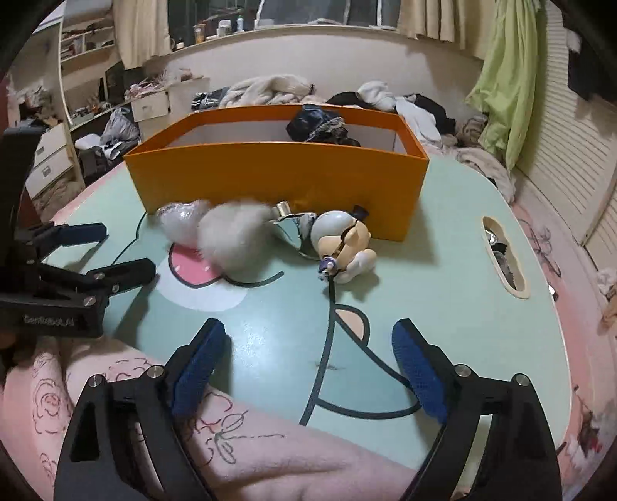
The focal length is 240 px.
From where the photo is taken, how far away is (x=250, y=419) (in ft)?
0.267

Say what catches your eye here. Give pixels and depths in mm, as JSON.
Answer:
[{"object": "orange box", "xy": [278, 185], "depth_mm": 146}]

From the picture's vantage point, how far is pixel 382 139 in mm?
217

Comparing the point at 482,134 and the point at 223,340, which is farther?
the point at 482,134

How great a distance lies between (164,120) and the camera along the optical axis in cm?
111.3

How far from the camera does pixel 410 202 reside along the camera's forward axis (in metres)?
0.138

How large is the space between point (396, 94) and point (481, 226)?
4.217 feet

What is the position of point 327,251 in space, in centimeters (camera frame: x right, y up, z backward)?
(1.1, 0.4, -13.0)

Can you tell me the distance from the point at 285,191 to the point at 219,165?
0.048 metres

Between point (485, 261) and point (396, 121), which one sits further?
point (396, 121)

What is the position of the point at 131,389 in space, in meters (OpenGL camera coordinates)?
(-0.060, -0.045, -0.055)

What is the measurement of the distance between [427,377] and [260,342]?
80 millimetres

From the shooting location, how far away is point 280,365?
0.347ft

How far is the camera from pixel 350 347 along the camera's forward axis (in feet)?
0.368

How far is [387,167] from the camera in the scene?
4.87 inches

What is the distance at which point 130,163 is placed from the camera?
5.96 inches

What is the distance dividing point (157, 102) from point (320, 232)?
161.4cm

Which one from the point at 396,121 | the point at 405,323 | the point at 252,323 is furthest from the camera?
the point at 396,121
